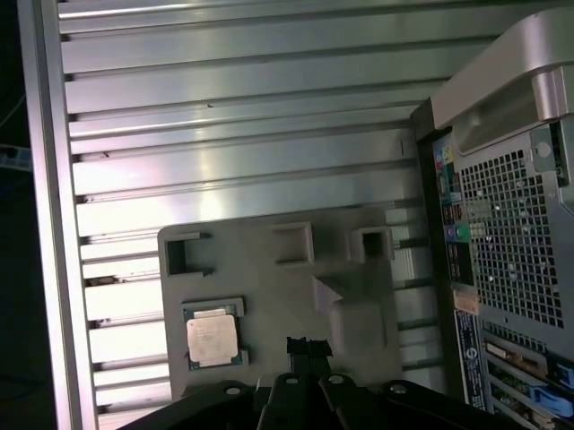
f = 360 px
closer: the spot at (241, 24) or the spot at (8, 227): spot at (241, 24)
distance the spot at (378, 83) to the spot at (352, 410) (centimetres): 33
the spot at (500, 245) distance from lens (centimetres): 25
nearer of the spot at (352, 410) and the spot at (378, 83): spot at (352, 410)
depth reading for the spot at (395, 367) (centimetres): 34
camera-to-spot at (435, 193) distance (centimetres): 33
distance the spot at (500, 245) to the spot at (395, 367) (centimetres): 16
